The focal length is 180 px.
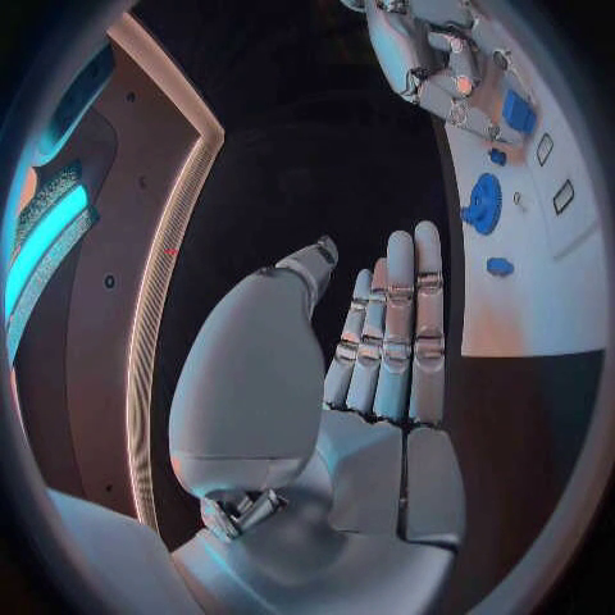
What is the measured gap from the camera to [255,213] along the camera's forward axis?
36.04 inches

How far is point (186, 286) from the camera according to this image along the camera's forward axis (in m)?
1.06

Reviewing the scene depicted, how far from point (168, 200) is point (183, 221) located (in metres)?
0.23

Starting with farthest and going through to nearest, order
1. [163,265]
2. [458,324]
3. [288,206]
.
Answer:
[163,265], [288,206], [458,324]

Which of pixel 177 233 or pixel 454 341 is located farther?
pixel 177 233

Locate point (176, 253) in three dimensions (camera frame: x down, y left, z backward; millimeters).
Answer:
(-371, 1145, -1184)

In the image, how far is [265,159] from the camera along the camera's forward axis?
3.266ft

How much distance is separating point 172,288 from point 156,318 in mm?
229

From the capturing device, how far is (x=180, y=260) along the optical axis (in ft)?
3.85

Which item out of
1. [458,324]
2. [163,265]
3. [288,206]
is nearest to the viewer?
[458,324]

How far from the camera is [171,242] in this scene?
1151 millimetres

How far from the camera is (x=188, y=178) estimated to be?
1.27 m

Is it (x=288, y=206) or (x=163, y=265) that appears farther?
(x=163, y=265)

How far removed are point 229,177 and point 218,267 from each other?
2.158 ft

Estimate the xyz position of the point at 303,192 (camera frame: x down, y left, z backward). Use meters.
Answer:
(-0.462, 0.039, -0.800)

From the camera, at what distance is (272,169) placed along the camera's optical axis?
941 mm

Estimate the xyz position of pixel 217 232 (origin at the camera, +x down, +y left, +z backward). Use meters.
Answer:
(-0.407, 0.635, -1.034)

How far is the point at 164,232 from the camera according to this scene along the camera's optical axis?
110.8 centimetres

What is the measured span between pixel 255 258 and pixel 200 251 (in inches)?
22.26

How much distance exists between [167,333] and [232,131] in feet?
5.74

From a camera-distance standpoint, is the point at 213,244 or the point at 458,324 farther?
the point at 213,244

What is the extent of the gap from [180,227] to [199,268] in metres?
0.56

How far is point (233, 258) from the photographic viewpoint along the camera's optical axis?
0.92 meters
